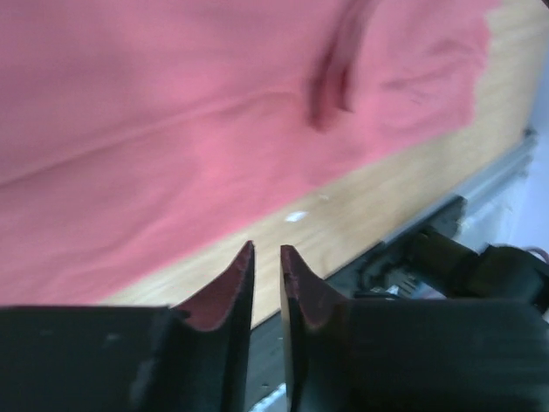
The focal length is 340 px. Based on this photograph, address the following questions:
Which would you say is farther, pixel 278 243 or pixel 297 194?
pixel 278 243

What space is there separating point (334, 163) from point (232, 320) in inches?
9.25

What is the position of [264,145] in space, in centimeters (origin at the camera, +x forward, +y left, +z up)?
(23.9, 0.7, 4.2)

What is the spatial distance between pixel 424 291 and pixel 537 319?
457 mm

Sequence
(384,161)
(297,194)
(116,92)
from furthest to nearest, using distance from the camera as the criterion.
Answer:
(384,161), (297,194), (116,92)

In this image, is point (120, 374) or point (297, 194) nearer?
point (120, 374)

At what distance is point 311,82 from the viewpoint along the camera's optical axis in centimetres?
23.7

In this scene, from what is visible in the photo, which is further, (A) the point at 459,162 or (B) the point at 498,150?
(B) the point at 498,150

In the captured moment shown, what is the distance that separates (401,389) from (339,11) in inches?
9.64

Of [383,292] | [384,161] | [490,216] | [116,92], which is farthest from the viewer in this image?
[490,216]

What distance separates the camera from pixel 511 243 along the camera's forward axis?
65.2 cm

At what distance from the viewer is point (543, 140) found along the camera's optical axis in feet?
1.785

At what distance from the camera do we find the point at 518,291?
1.034 feet

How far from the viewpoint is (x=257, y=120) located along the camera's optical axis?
0.750 ft

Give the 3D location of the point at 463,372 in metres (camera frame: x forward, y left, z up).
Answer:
(0.030, -0.017, -0.015)

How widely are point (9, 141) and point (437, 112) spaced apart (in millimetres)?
357

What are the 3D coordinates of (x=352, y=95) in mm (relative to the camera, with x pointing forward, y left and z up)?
(253, -58, 82)

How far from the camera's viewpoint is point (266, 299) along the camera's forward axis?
315 mm

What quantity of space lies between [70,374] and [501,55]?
19.22 inches

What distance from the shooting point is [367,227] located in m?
0.367

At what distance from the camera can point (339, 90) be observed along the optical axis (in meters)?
0.244

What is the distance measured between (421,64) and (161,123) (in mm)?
229

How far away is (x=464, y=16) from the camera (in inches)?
11.42
